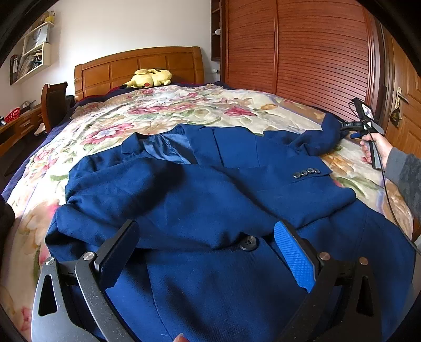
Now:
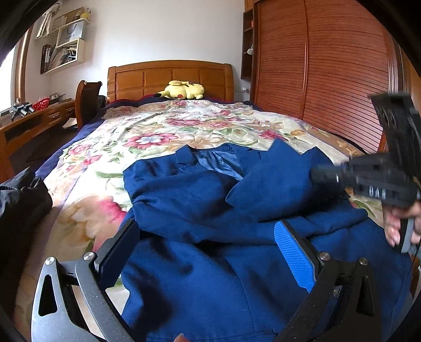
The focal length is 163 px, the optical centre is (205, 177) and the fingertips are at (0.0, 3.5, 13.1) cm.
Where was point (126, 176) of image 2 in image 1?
[71, 176]
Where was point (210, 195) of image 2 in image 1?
[137, 187]
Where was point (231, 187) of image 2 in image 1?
[164, 174]
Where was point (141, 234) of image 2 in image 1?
[64, 238]
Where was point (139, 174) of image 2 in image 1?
[80, 172]
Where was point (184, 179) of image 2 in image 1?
[116, 171]
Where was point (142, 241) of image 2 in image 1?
[65, 246]
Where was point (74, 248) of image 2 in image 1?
[28, 256]
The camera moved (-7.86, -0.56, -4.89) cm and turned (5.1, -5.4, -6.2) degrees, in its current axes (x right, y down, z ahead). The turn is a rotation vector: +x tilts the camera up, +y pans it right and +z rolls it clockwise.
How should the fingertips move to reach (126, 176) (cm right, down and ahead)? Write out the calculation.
Match in image 1: (71, 176)
Lens distortion: too large to triangulate
Depth by eye: about 31.8 cm
Right of the camera: about -16.8 cm
Down from the camera: about 0.0 cm
Offset = (right, down, depth) - fingertips = (-16.8, 0.0, 31.8) - (0.0, 3.5, 13.1) = (-16.8, -3.5, 18.7) cm
Between the fingers? no
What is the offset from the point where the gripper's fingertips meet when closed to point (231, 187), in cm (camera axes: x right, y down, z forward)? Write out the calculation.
Match in image 1: (164, 174)
Lens distortion: small
Without the rotation = (164, 174) rotated by (-5.1, 5.4, 6.2) degrees = (180, 185)
Parallax in x = 180 - 231 = -51 px
Pixels from centre = 180 - 205 = -25 px
Depth = (focal length * move right - pixels from centre * move ahead) / parallax = (163 * (-7.86) - (-25) * (-4.89)) / (-51) = (-1281.18 - 122.25) / (-51) = -1403.43 / (-51) = 27.5 cm
Right of the camera = (x - centre x) * depth / focal length = (231 - 205) * 27.5 / 163 = 4.4 cm
Down from the camera = (y - centre y) * depth / focal length = (187 - 177) * 27.5 / 163 = 1.7 cm
Offset = (right, down, depth) - fingertips = (4.4, 1.7, 27.5) - (0.0, 3.5, 13.1) = (4.4, -1.8, 14.4) cm
Between the fingers? no
